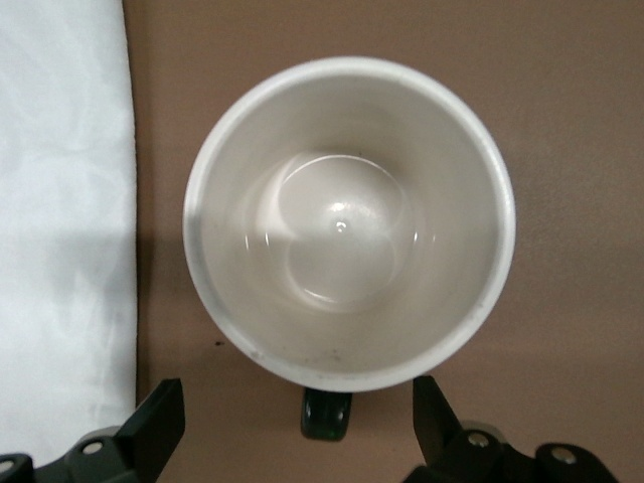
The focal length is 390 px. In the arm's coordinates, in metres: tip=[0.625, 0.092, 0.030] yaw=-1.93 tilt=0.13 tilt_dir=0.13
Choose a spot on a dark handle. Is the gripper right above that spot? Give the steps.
Dark handle: pixel (325, 410)
Where the gripper would land: (298, 384)
Error right in the picture ≈ 0.012 m
Error up in the picture ≈ 0.002 m
Picture right, in the arm's axes = (cos(yaw), sin(yaw)) = (cos(-1.93), sin(-1.93)) = (-0.352, -0.936)
Picture up, in the arm's axes = (-sin(yaw), cos(yaw)) = (0.936, -0.352)
Move = error right × picture right + error up × picture up = 0.012 × (-0.352, -0.936) + 0.002 × (0.936, -0.352) = (-0.002, -0.012) m
Target = tip + move = (0.625, 0.092) + (-0.002, -0.012) = (0.623, 0.080) m
Distance to move = √((-0.002)² + (-0.012)²) = 0.012 m
Lined up (within 0.02 m)? 0.012 < 0.02, so yes
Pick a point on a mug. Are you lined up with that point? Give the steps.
Mug: pixel (349, 205)
Where the gripper would land: (298, 384)
Error right in the picture ≈ 0.022 m
Error up in the picture ≈ 0.078 m
Picture right, in the arm's axes = (cos(yaw), sin(yaw)) = (cos(-1.93), sin(-1.93)) = (-0.352, -0.936)
Picture up, in the arm's axes = (-sin(yaw), cos(yaw)) = (0.936, -0.352)
Move = error right × picture right + error up × picture up = 0.022 × (-0.352, -0.936) + 0.078 × (0.936, -0.352) = (0.065, -0.048) m
Target = tip + move = (0.625, 0.092) + (0.065, -0.048) = (0.690, 0.044) m
Distance to move = √(0.065² + (-0.048)²) = 0.081 m
Lined up (within 0.02 m)? 0.081 ≥ 0.02, so no
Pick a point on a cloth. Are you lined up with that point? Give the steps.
Cloth: pixel (67, 170)
Where the gripper would land: (298, 384)
Error right in the picture ≈ -0.118 m
Error up in the picture ≈ 0.098 m
Picture right, in the arm's axes = (cos(yaw), sin(yaw)) = (cos(-1.93), sin(-1.93)) = (-0.352, -0.936)
Picture up, in the arm's axes = (-sin(yaw), cos(yaw)) = (0.936, -0.352)
Move = error right × picture right + error up × picture up = -0.118 × (-0.352, -0.936) + 0.098 × (0.936, -0.352) = (0.133, 0.076) m
Target = tip + move = (0.625, 0.092) + (0.133, 0.076) = (0.758, 0.168) m
Distance to move = √(0.133² + 0.076²) = 0.153 m
Lined up (within 0.02 m)? 0.153 ≥ 0.02, so no
